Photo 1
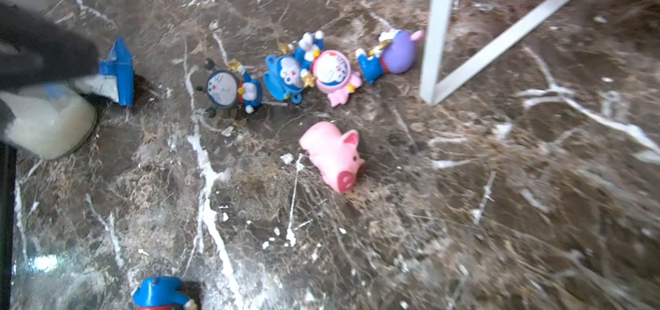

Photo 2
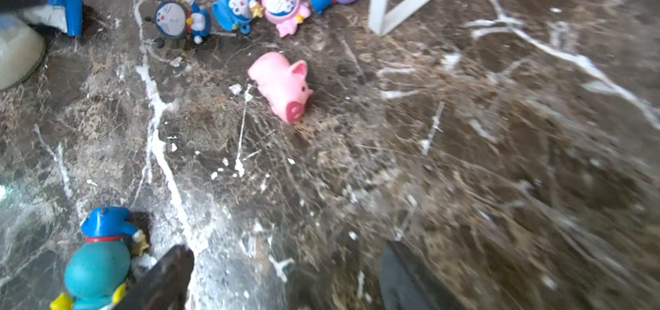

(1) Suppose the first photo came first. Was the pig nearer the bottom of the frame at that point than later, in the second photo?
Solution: Yes
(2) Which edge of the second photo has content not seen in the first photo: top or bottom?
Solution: Bottom
